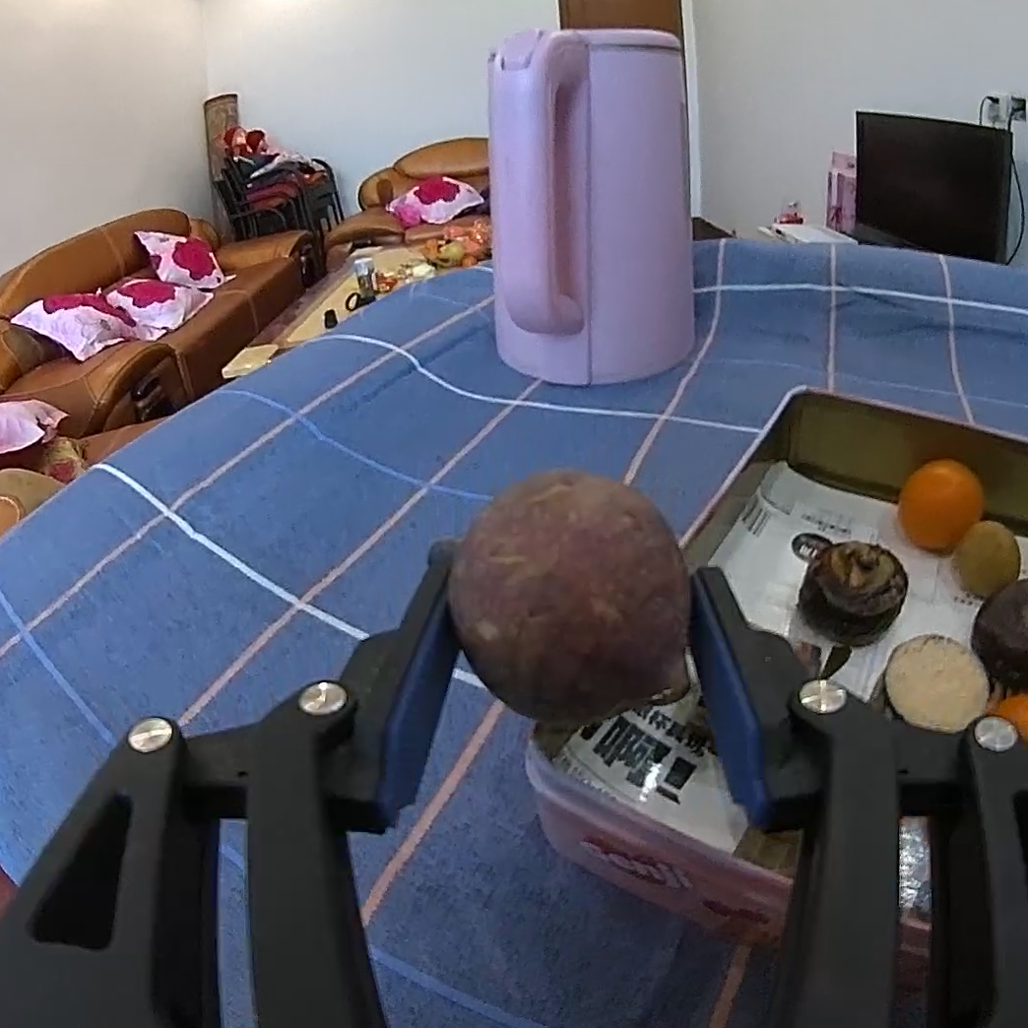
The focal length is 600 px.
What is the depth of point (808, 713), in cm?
7.1
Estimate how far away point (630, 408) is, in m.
0.34
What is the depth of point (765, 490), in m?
0.24
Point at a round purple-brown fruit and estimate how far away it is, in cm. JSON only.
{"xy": [570, 576], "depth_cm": 9.2}
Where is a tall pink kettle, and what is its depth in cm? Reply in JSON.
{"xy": [592, 234], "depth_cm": 32.6}
